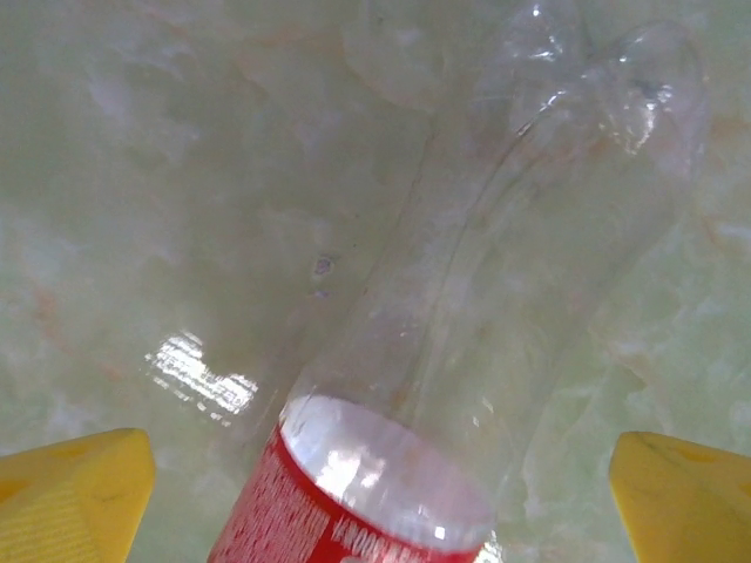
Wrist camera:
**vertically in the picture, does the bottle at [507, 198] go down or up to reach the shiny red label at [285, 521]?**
Down

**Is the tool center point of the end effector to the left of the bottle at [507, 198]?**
Yes

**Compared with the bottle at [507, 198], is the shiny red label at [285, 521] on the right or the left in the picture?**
Left

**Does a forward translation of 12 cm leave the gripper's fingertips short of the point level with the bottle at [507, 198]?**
No

